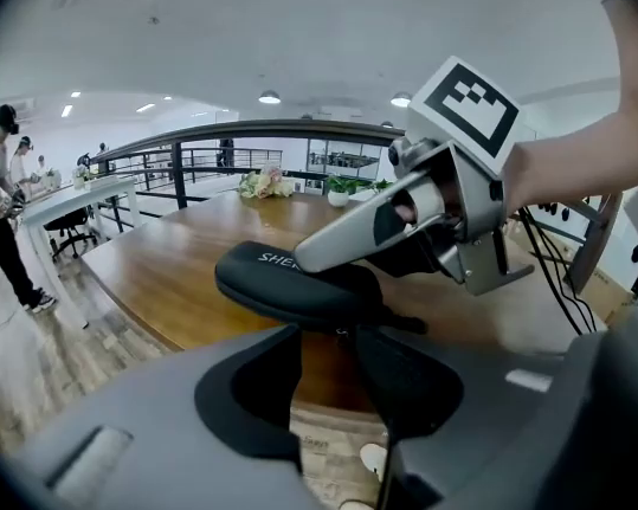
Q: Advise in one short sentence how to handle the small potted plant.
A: Hold it by its white pot and keep it upright so that the leaves aren't crushed.
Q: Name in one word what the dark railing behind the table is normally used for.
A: Safety
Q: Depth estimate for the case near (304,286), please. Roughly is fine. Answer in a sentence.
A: It's 135 mm away.
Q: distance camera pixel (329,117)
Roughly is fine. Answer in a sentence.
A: It's 4681 mm away.
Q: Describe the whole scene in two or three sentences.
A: A hand-held gripper with a square black-and-white marker reaches over a brown wooden table, where a dark item with white lettering lies. Flowers and a small potted plant sit near the table's far edge, beside a dark railing. People stand by a white table at the left of a bright room with a wood-look floor.
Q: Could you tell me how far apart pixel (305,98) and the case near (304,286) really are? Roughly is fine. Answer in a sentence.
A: It's about 6246 mm.
